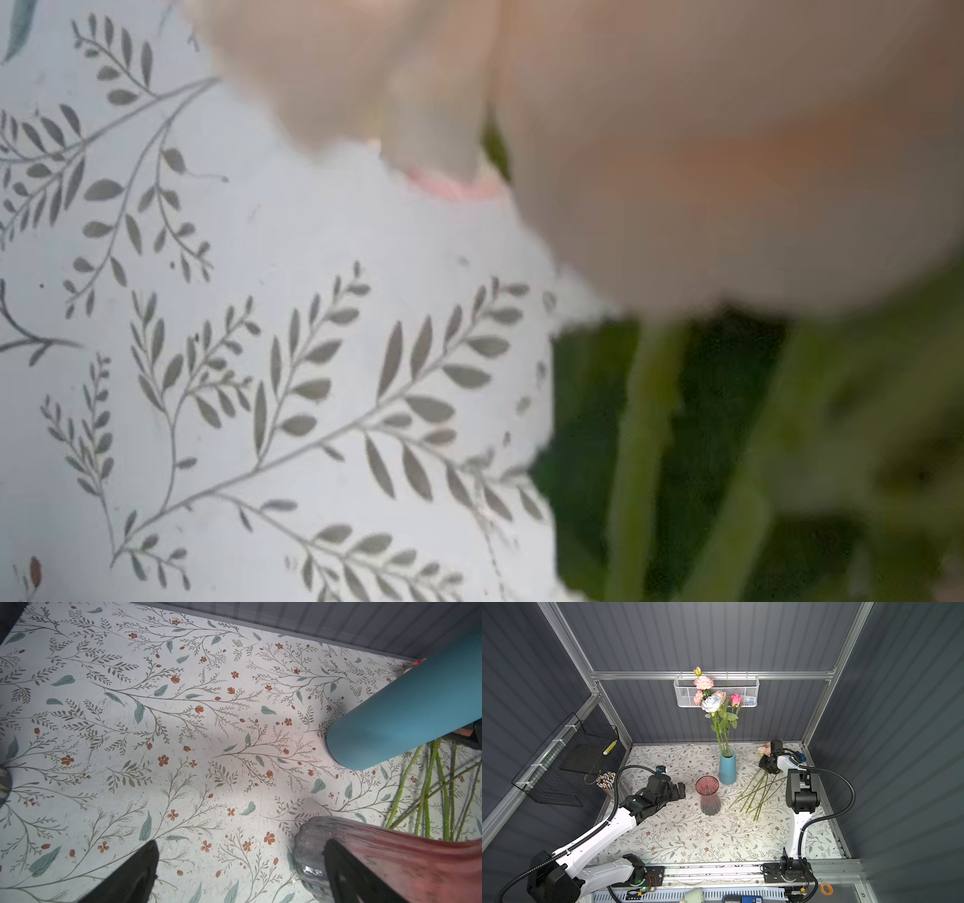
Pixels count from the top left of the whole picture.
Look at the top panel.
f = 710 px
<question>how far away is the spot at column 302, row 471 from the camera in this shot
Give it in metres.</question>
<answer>0.153 m.</answer>
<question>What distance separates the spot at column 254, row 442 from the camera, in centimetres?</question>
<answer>16.0 cm.</answer>
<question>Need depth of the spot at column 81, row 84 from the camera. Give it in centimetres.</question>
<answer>18.4 cm.</answer>
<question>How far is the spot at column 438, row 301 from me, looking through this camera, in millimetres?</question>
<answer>130 mm.</answer>
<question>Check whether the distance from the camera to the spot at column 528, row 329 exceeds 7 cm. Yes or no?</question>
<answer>Yes.</answer>
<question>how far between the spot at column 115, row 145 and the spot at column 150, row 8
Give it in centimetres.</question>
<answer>3.0 cm.</answer>
